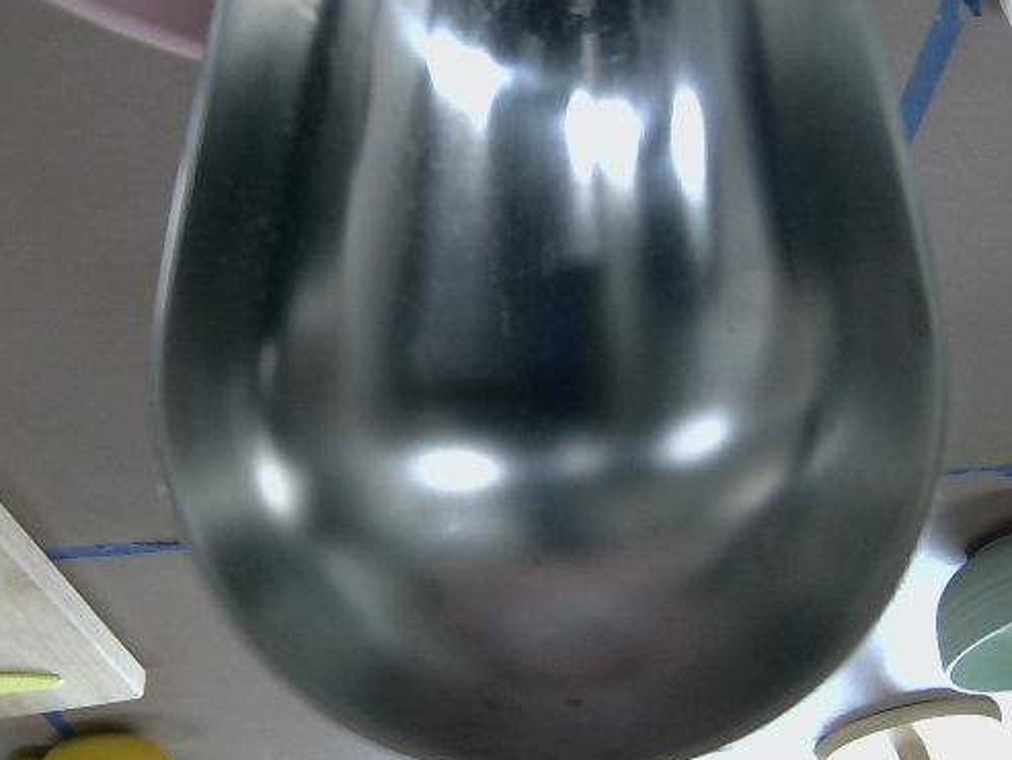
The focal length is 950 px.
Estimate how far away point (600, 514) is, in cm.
11.2
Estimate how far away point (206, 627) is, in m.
0.52
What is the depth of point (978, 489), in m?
0.49
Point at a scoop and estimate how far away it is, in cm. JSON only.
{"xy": [549, 366], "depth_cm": 11.3}
